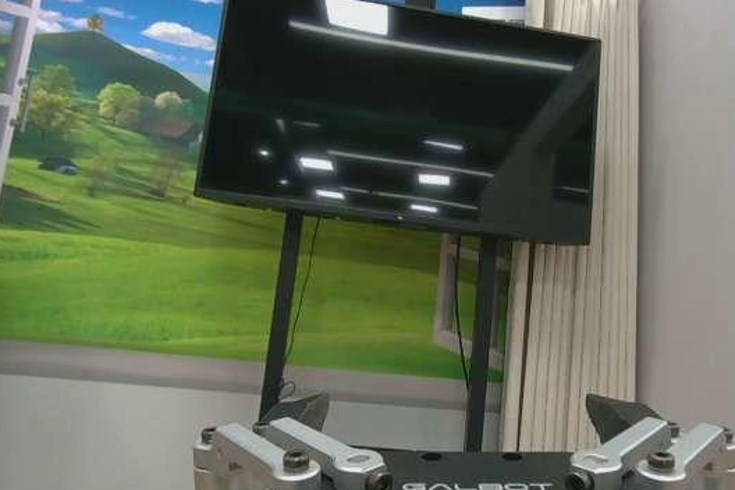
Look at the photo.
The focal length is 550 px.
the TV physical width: 0.55 meters.
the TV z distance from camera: 1.31 meters.
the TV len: 0.93 meters.
